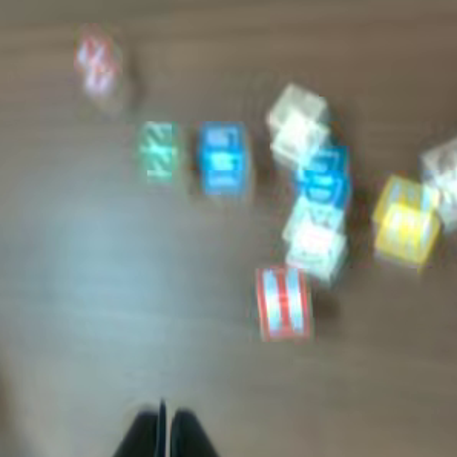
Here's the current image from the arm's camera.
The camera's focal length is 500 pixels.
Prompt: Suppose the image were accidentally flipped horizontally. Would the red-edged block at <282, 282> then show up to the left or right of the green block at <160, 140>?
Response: Left.

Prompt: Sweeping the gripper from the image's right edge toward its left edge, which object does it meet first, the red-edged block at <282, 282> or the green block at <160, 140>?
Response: The red-edged block.

